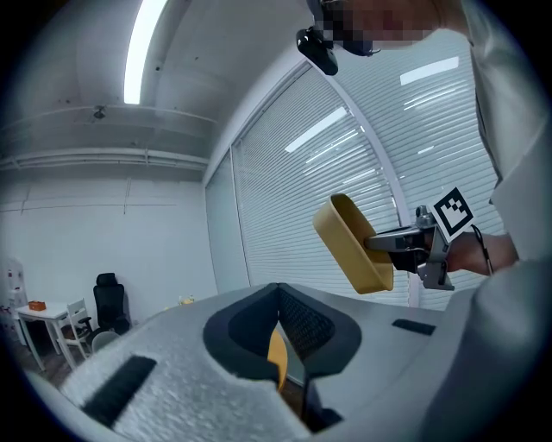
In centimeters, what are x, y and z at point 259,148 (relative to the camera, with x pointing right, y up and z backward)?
(-13.7, 59.1, -97.4)

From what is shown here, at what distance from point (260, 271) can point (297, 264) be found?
1.308 ft

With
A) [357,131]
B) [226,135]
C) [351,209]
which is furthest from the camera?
[226,135]

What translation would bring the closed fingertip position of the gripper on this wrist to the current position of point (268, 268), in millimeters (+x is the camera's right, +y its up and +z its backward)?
(-61, -297, -799)

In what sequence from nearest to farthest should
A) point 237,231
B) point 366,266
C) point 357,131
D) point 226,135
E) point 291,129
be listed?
1. point 366,266
2. point 357,131
3. point 291,129
4. point 237,231
5. point 226,135

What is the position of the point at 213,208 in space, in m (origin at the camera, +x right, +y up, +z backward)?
(-0.890, 0.173, -1.743)

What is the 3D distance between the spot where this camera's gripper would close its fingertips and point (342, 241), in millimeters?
87

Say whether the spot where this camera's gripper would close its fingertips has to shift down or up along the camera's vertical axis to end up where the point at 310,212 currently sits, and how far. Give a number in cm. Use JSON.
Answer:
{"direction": "up", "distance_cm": 9.4}

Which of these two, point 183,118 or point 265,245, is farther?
point 183,118

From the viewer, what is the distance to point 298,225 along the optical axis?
712mm

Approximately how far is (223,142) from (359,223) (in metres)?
1.817

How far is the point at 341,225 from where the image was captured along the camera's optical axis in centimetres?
14.5

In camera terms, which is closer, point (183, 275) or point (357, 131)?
point (357, 131)

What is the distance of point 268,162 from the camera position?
2.912ft

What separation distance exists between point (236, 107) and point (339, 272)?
6.358ft

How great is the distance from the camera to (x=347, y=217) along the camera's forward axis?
24.0cm

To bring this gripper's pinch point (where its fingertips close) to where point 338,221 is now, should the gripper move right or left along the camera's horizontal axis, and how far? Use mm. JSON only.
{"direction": "right", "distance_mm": 67}

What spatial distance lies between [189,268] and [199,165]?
67.83 inches

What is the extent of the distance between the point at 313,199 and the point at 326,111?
1.611ft

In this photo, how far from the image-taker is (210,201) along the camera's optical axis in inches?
73.97

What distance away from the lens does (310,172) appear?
650 mm

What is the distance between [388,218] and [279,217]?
583mm

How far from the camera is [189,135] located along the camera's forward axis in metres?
2.068

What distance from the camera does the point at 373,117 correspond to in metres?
0.386

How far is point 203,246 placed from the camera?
6.445ft

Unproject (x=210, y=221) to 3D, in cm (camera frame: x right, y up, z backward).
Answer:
(-102.9, -1.3, -190.3)

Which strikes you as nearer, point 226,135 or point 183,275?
point 226,135
